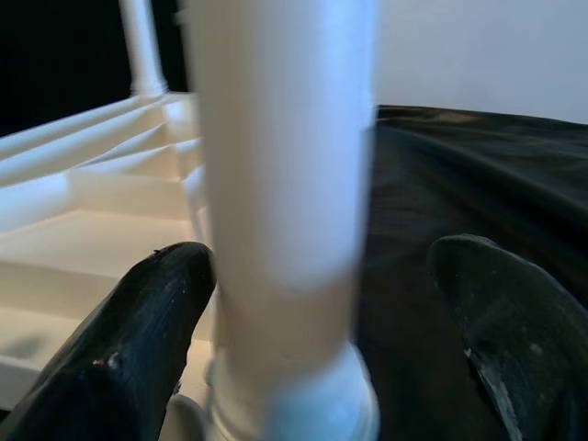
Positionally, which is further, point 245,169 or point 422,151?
point 422,151

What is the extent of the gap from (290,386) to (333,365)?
0.01 metres

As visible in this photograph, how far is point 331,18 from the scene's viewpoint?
2.40 inches

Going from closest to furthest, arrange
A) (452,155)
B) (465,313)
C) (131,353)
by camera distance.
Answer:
(131,353)
(465,313)
(452,155)

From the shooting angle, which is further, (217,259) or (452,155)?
(452,155)

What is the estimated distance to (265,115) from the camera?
66 millimetres

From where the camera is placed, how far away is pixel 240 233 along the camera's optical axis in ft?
0.25

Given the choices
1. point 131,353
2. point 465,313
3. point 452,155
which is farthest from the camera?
point 452,155

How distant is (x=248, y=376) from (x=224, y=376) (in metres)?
0.01

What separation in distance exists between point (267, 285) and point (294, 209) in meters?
0.02

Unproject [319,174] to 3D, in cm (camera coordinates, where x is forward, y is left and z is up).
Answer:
(7.2, -0.5, 0.8)

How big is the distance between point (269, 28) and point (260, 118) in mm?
15

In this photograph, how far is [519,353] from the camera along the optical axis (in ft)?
0.22

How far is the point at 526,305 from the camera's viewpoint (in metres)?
0.07

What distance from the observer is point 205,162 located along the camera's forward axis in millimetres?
79

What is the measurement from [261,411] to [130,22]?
1.941 ft

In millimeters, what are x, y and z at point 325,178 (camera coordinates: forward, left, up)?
(73, -6, 7)

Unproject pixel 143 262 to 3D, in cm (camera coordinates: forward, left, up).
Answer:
(8.0, 3.3, -1.1)

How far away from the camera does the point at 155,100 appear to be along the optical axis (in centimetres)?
56.9

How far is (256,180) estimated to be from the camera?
7.3cm

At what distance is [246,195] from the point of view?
2.93 inches
